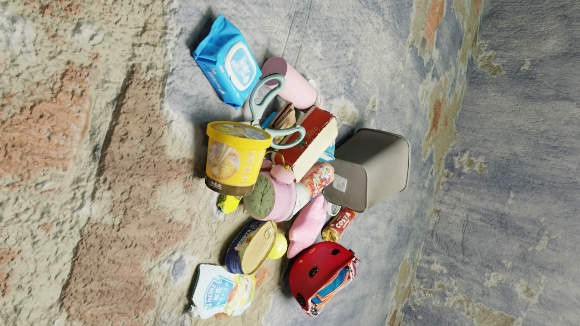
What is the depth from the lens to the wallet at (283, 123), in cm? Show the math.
Edges: (293, 106), (272, 140)
Real size parallel to the image plane ≈ 9.1 cm
Apparent size = sqrt((293 - 272)^2 + (140 - 106)^2) = 40 px
Focal length ≈ 420 px
Distance = focal length * real size / apparent size = 420 * 9.1 / 40 = 95.5 cm
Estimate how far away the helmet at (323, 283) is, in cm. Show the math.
Edges: (352, 251), (300, 305)
Real size parallel to the image plane ≈ 20.8 cm
Apparent size = sqrt((352 - 300)^2 + (305 - 251)^2) = 75 px
Distance = focal length * real size / apparent size = 420 * 20.8 / 75 = 116.5 cm
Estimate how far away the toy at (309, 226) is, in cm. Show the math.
Edges: (323, 196), (287, 257)
Real size parallel to the image plane ≈ 19.4 cm
Apparent size = sqrt((323 - 287)^2 + (257 - 196)^2) = 71 px
Distance = focal length * real size / apparent size = 420 * 19.4 / 71 = 114.8 cm
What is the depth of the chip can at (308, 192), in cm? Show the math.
Edges: (285, 220), (334, 176)
Real size parallel to the image plane ≈ 16.9 cm
Apparent size = sqrt((334 - 285)^2 + (220 - 176)^2) = 66 px
Distance = focal length * real size / apparent size = 420 * 16.9 / 66 = 107.5 cm
